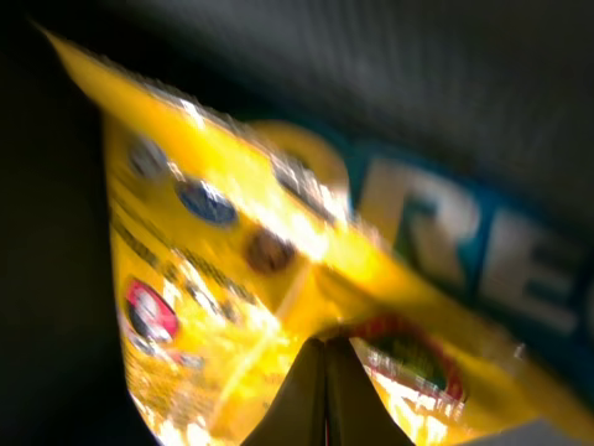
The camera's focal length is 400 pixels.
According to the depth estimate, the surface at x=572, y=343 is 7.7 centimeters from the camera.
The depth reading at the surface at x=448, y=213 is 8.0 centimeters.
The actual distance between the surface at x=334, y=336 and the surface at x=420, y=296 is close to 2.2 centimeters.
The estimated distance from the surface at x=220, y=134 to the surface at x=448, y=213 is 5.0 centimeters.
